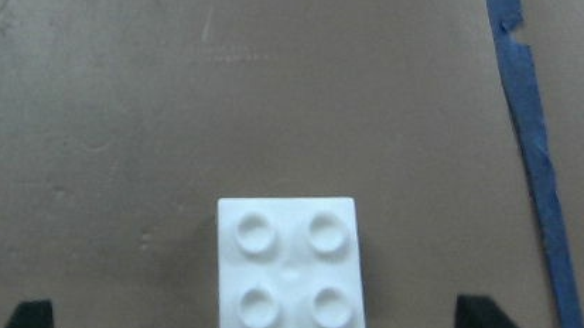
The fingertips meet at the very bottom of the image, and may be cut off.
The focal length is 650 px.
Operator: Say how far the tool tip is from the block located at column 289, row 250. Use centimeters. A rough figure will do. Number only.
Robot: 3
